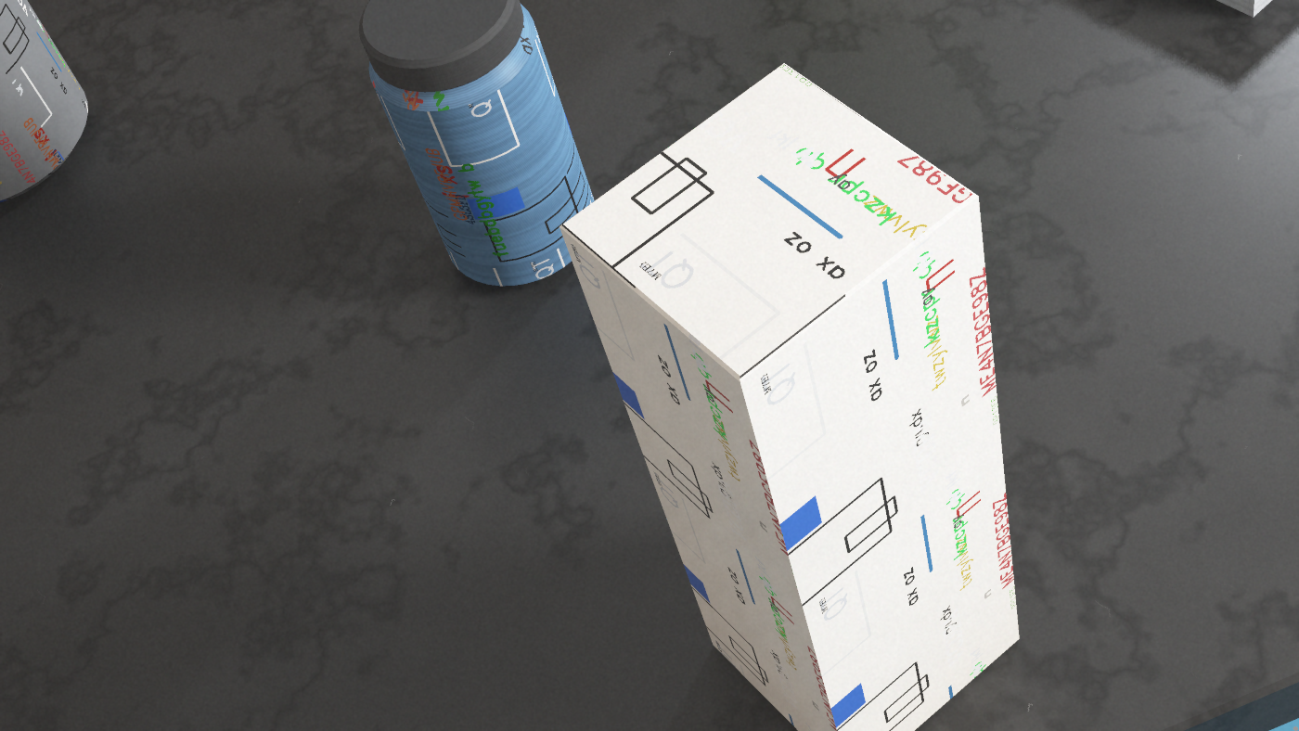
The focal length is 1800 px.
Camera-to-box at (814, 401) range?
A) 409 millimetres
B) 794 millimetres
C) 211 millimetres
D) 1541 millimetres

A

Tell me how far it is between the surface at (983, 379) and the surface at (816, 622).
A) 78 millimetres
B) 114 millimetres
C) 53 millimetres

A

The surface at (995, 309) is further than the surface at (816, 622) by how much?
A) 173 millimetres
B) 43 millimetres
C) 109 millimetres
D) 69 millimetres

A

What's the spatial distance between the box at (814, 401) and the jar at (479, 131)?
A) 255 millimetres
B) 177 millimetres
C) 530 millimetres
D) 368 millimetres

A

What's the distance to the surface at (254, 559) from the camera position?
A) 645 millimetres
B) 1393 millimetres
C) 298 millimetres

A

For this image, determine the depth of the surface at (1194, 155).
A) 1470 millimetres
B) 991 millimetres
C) 669 millimetres

C

Is the surface at (983, 379) nearer to the point the photo was taken from than the jar at (479, 131)?
A) Yes
B) No

A

Report the depth value at the surface at (1082, 215).
A) 1213 millimetres
B) 662 millimetres

B

